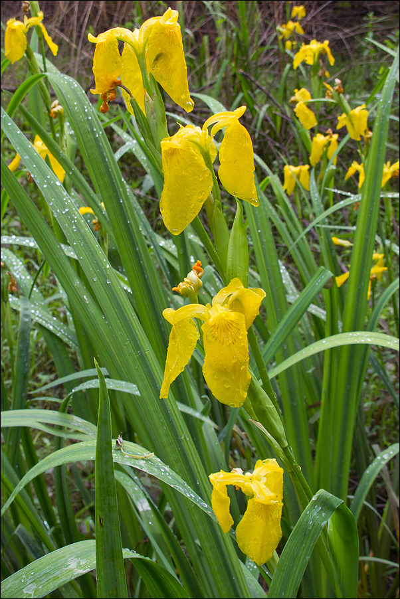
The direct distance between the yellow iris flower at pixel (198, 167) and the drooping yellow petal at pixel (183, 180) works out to 0.5 inches.
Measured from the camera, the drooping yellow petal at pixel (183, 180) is 14.8 inches away.
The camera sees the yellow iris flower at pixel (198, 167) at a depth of 14.7 inches.
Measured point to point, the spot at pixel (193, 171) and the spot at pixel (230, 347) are 4.2 inches apart.
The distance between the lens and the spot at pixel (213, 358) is 14.3 inches.
